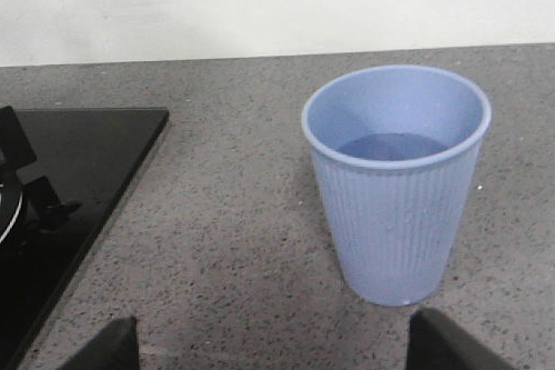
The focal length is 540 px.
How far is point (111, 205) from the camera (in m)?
0.39
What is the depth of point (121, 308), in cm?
32.0
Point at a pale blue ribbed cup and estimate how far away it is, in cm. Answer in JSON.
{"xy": [396, 182], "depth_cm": 22.1}
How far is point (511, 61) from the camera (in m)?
0.46
